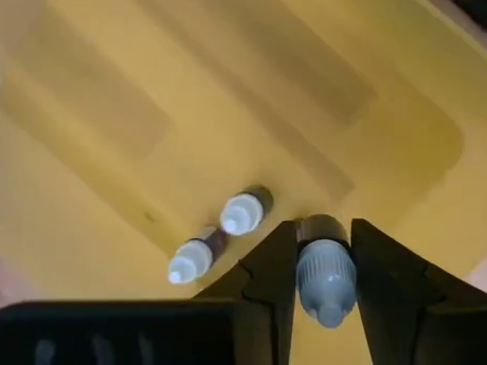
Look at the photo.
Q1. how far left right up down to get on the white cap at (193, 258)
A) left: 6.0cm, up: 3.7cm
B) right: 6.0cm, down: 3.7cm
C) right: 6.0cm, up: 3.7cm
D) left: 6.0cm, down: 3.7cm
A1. D) left: 6.0cm, down: 3.7cm

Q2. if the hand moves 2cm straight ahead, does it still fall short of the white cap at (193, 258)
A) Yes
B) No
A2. A) Yes

